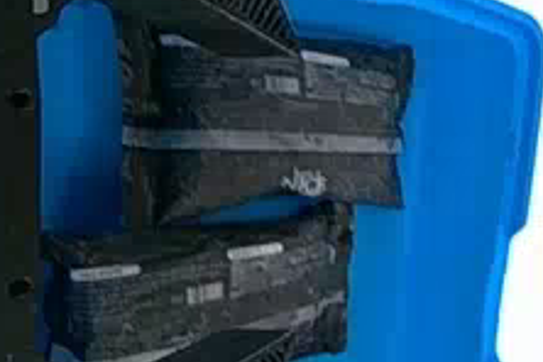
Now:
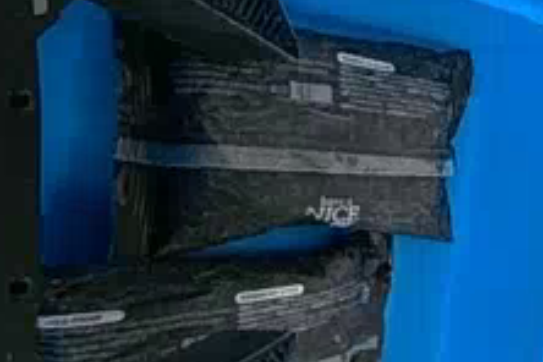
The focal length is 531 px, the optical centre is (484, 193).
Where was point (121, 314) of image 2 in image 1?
[137, 267]
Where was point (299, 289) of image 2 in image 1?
[279, 248]
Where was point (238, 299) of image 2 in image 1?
[230, 256]
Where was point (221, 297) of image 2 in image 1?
[216, 253]
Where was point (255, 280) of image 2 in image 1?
[243, 240]
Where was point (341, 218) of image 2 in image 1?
[311, 188]
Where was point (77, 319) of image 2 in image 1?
[103, 272]
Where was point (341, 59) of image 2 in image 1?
[304, 56]
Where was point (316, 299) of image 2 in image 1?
[293, 256]
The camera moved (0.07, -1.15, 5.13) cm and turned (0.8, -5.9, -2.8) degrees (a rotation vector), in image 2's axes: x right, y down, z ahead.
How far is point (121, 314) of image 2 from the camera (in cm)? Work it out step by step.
Same point in image 1: (137, 267)
Lens distortion: too large to triangulate
Depth ~ 16.3 cm
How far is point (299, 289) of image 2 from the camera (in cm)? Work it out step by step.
Same point in image 1: (279, 248)
Lens distortion: small
With the camera's turn undone = (279, 248) rotated by (-0.8, 5.9, 2.8) degrees = (337, 245)
Disparity in y = 245 - 289 = -44 px
Pixels from centre = 245 - 193 = 52 px
Depth = (focal length * move down - pixels from centre * move ahead) / disparity = (531 * (-1.15) - 52 * 5.13) / (-44) = (-610.65 - 266.76) / (-44) = -877.41 / (-44) = 19.9 cm
